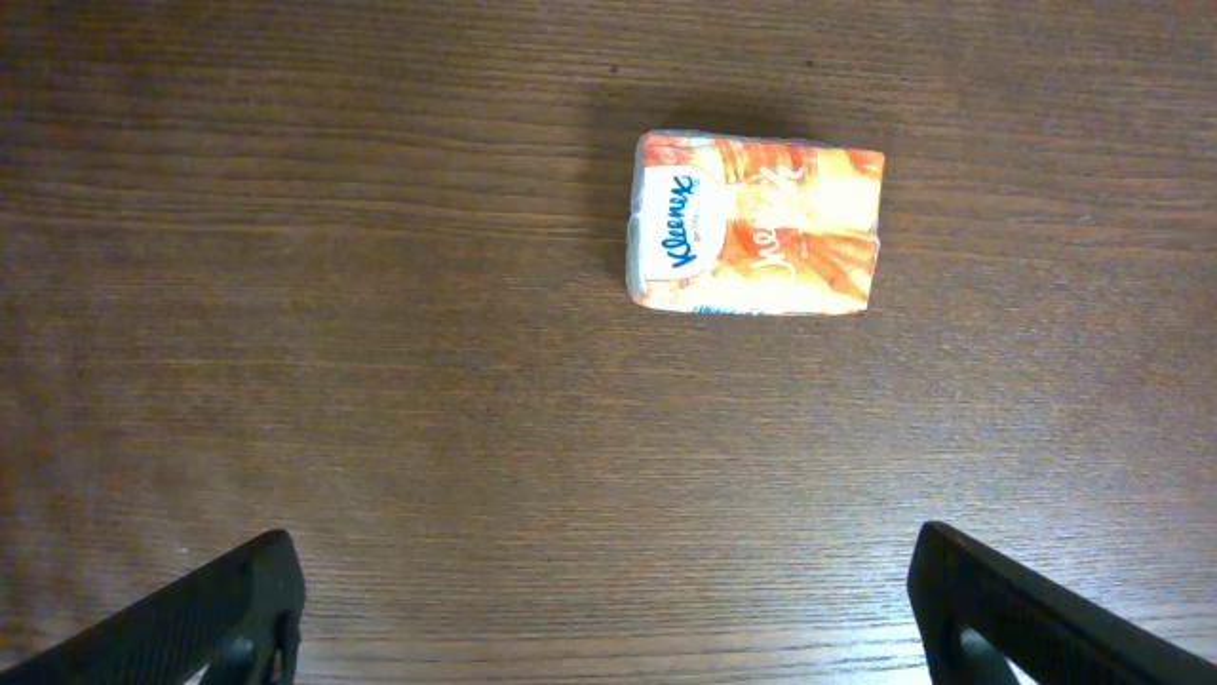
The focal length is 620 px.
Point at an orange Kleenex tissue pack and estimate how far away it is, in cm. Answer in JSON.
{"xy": [753, 221], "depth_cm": 18.8}
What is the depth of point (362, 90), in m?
0.202
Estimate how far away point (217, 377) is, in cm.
20.8
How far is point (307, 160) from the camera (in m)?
0.203
